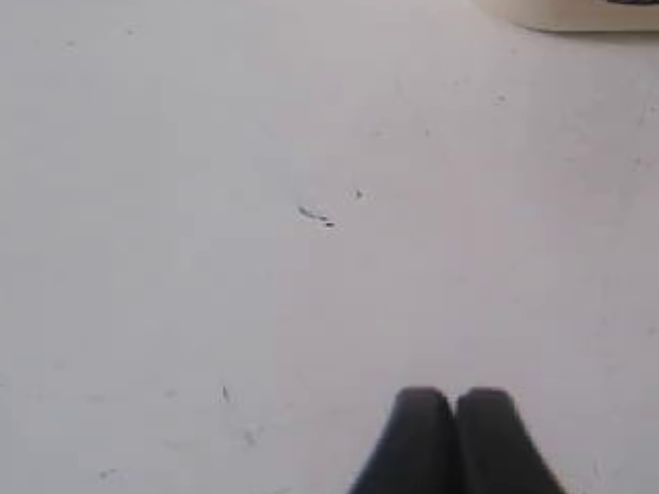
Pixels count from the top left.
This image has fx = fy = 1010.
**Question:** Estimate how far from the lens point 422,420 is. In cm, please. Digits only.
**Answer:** 10.8

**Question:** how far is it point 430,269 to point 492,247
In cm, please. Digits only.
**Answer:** 2.2

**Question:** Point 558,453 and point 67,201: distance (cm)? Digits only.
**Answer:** 17.7

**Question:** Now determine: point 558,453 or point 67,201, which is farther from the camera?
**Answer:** point 67,201

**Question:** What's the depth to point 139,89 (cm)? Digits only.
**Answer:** 37.8

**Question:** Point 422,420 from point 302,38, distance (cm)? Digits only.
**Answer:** 30.4

